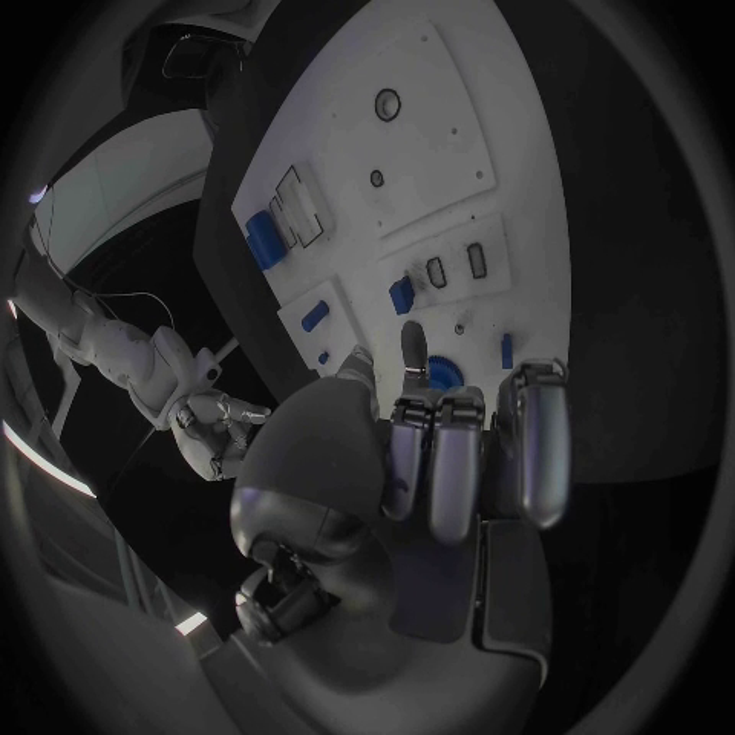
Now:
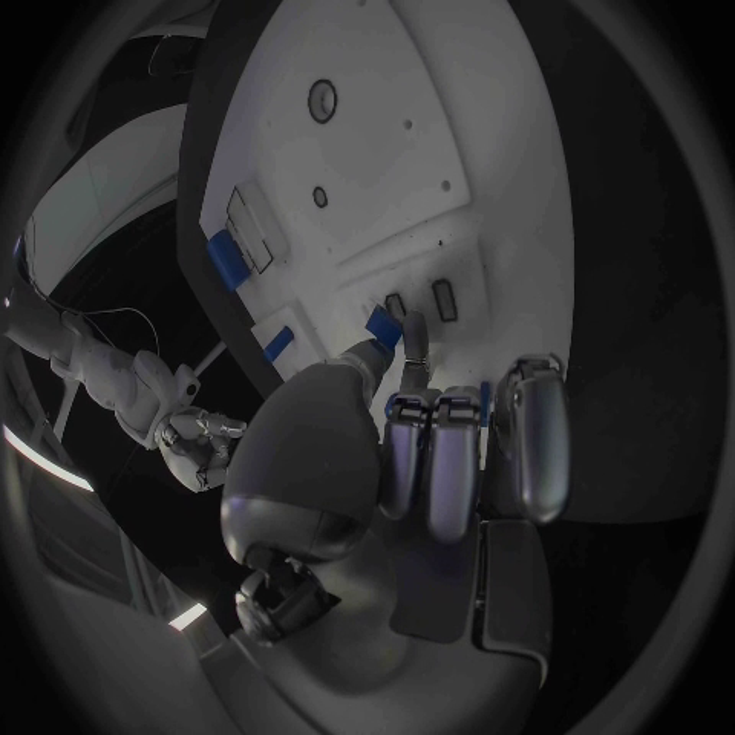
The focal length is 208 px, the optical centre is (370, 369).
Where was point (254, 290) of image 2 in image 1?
[287, 272]
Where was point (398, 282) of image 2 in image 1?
[439, 248]
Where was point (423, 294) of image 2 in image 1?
[459, 257]
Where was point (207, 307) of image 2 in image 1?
[223, 300]
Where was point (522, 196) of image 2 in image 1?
[531, 184]
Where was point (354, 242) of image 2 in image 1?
[403, 216]
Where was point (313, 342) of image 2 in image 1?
[348, 314]
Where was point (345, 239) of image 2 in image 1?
[395, 214]
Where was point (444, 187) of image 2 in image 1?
[478, 175]
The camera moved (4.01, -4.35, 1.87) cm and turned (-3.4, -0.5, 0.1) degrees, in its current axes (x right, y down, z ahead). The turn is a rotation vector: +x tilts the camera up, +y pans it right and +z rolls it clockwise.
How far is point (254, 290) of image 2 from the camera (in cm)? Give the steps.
Match in image 1: (287, 272)
Lens distortion: too large to triangulate
Estimated depth ≈ 24.9 cm
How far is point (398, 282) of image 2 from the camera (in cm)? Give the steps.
Match in image 1: (439, 248)
Lens distortion: too large to triangulate
Estimated depth ≈ 13.2 cm
